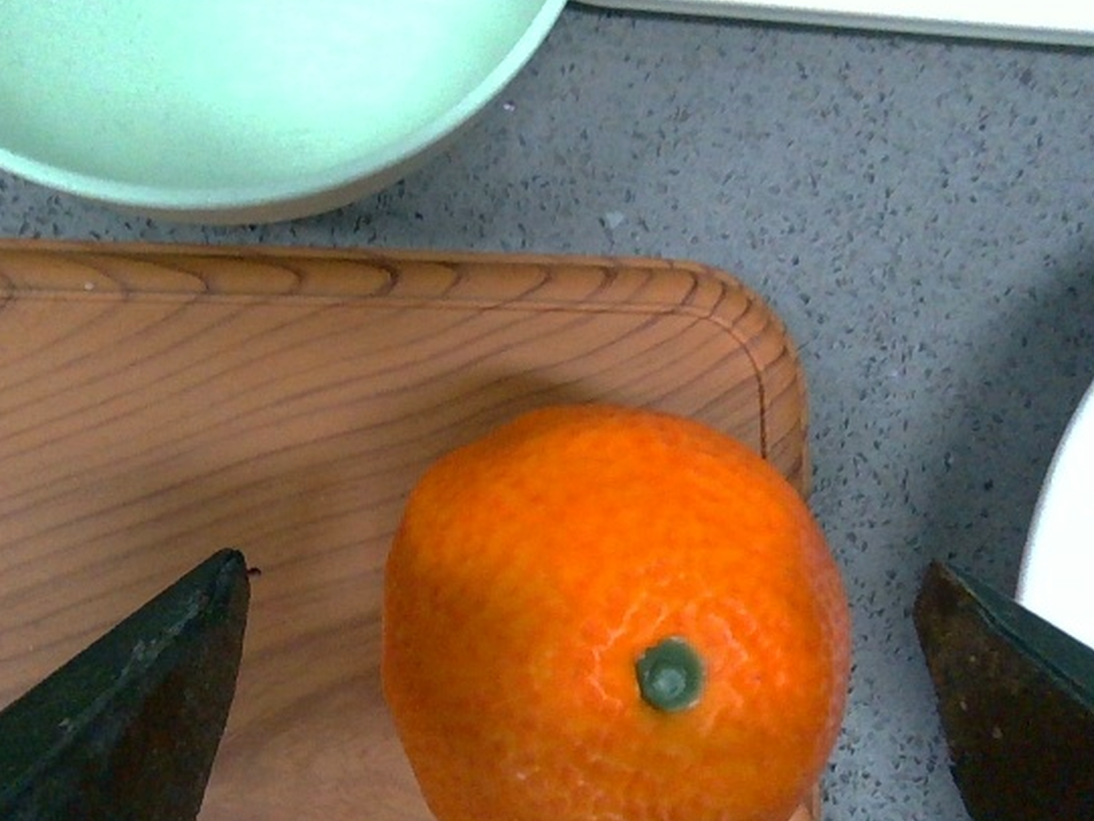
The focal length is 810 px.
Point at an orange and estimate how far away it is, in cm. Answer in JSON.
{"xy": [611, 648], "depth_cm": 9.8}
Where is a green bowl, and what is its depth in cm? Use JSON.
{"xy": [197, 59], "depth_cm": 17.2}
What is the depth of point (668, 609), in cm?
10.0
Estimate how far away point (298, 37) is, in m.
0.18
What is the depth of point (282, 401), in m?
0.16
